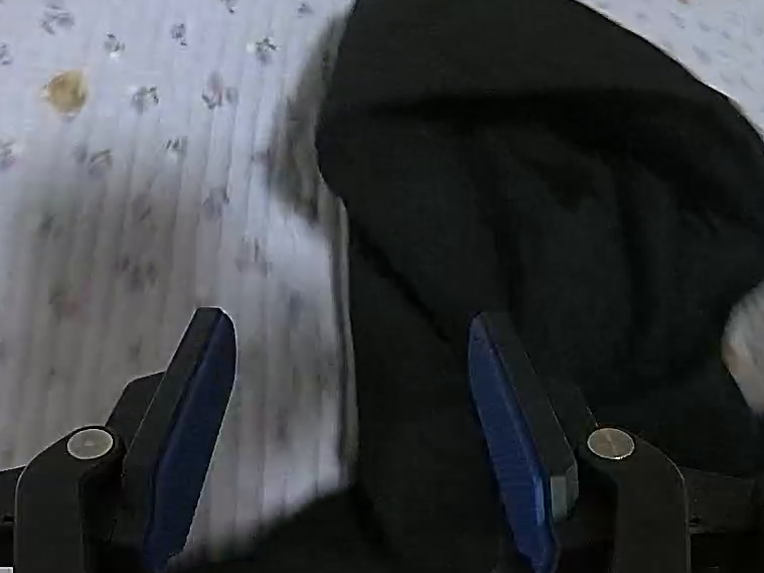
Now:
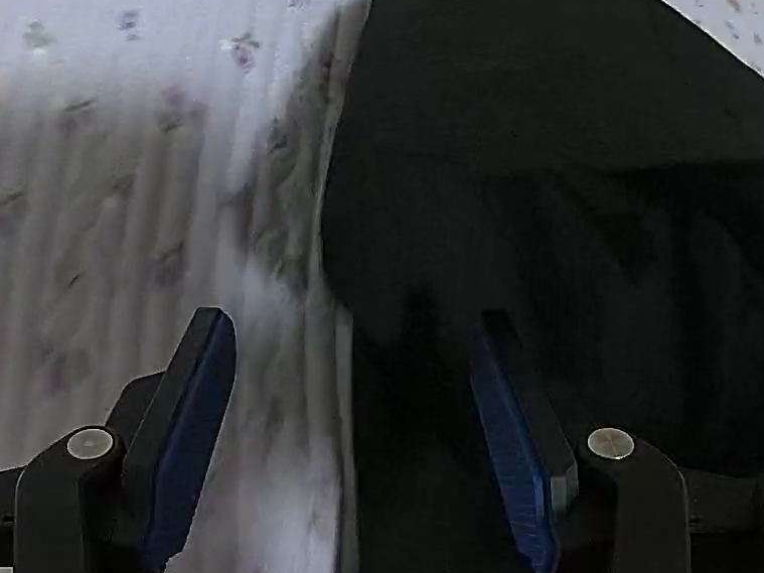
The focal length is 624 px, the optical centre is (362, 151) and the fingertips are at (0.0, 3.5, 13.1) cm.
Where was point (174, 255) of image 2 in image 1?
[218, 196]
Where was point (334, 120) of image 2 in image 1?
[332, 99]
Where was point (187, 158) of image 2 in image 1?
[225, 128]
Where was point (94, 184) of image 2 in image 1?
[160, 146]
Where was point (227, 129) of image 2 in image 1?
[254, 106]
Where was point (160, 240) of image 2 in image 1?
[209, 184]
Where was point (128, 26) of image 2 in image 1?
[178, 35]
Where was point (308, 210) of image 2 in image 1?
[313, 164]
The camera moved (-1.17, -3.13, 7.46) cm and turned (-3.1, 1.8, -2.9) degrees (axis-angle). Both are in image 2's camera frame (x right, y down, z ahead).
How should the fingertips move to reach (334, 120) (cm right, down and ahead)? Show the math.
In image 1: (332, 99)
Lens distortion: small
With the camera's turn undone = (332, 99) rotated by (3.1, -1.8, 2.9) degrees = (316, 63)
Parallax in y = 63 - 120 = -57 px
Pixels from centre = 63 - 151 = -88 px
Depth = (focal length * move down - pixels from centre * move ahead) / parallax = (624 * (-3.13) - (-88) * 7.46) / (-57) = (-1953.12 - (-656.48)) / (-57) = -1296.64 / (-57) = 22.7 cm
Right of the camera = (x - centre x) * depth / focal length = (334 - 362) * 22.7 / 624 = -1.0 cm
Down from the camera = (y - centre y) * depth / focal length = (120 - 151) * 22.7 / 624 = -1.1 cm
Offset = (right, down, depth) - fingertips = (-1.0, -1.1, 22.7) - (0.0, 3.5, 13.1) = (-1.0, -4.6, 9.6) cm
Would closing now pinch that exact spot? no
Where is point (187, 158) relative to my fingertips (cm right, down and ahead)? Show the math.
In image 1: (225, 128)
Lens distortion: small
With the camera's turn undone = (225, 128) rotated by (3.1, -1.8, 2.9) degrees = (206, 86)
Parallax in y = 86 - 158 = -72 px
Pixels from centre = 86 - 151 = -65 px
Depth = (focal length * move down - pixels from centre * move ahead) / parallax = (624 * (-3.13) - (-65) * 7.46) / (-72) = (-1953.12 - (-484.9)) / (-72) = -1468.22 / (-72) = 20.4 cm
Right of the camera ~ -5.9 cm
Down from the camera ~ 0.2 cm
Offset = (right, down, depth) - fingertips = (-5.9, 0.2, 20.4) - (0.0, 3.5, 13.1) = (-5.9, -3.3, 7.3) cm
Would closing now pinch that exact spot? no
